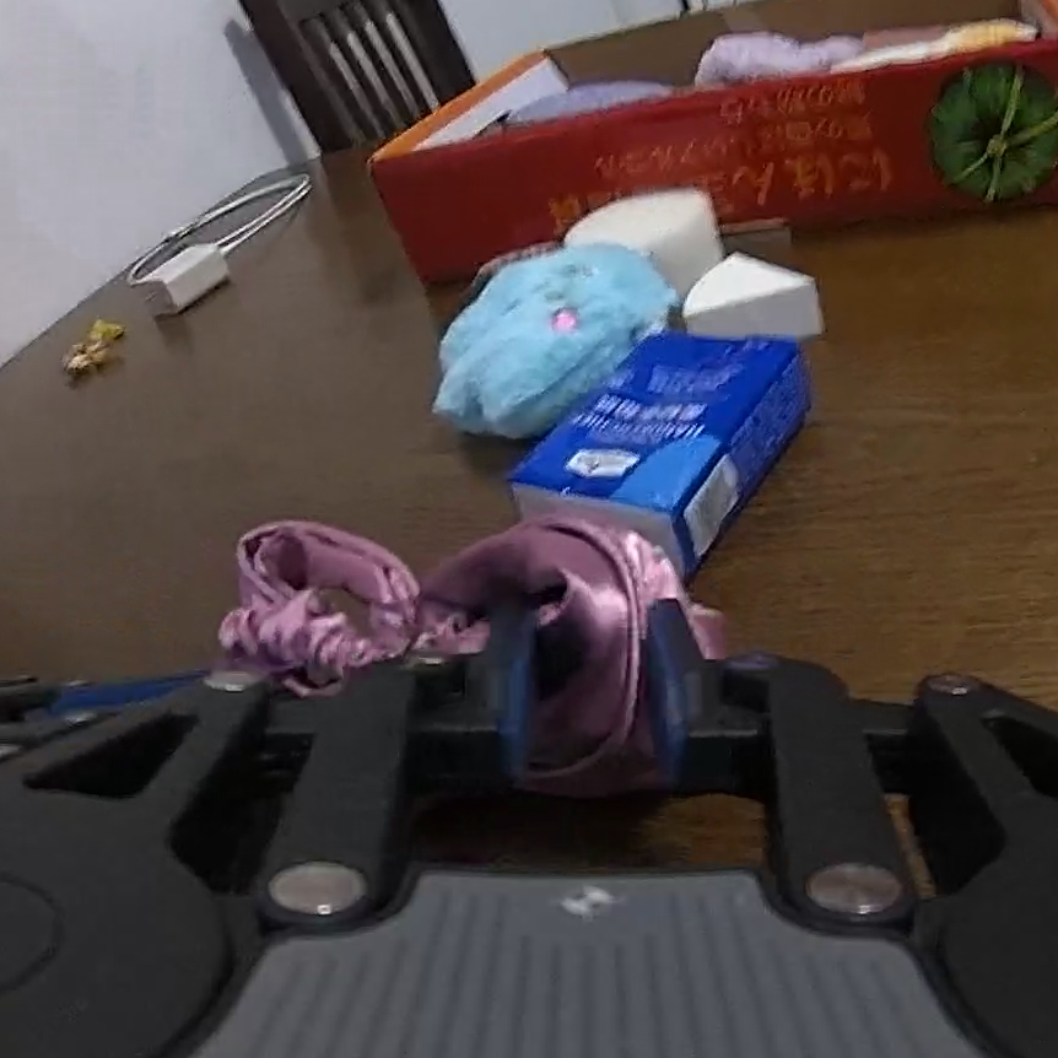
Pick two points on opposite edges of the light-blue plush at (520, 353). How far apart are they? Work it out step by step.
Actual size ≈ 8.2 cm
Endpoints: (450, 420), (630, 251)
Size in the image = √((630 − 450)² + (420 − 251)²) = 247 px
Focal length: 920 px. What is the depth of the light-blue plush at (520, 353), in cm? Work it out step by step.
Depth = focal length × actual size ÷ size in the image = 920 × 8.2 ÷ 247 = 30.5 cm
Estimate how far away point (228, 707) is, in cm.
8.3
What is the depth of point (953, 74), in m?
0.306
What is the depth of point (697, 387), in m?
0.243
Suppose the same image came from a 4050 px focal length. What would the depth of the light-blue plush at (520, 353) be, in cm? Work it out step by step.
Depth = focal length × actual size ÷ size in the image = 4050 × 8.2 ÷ 247 = 134.5 cm
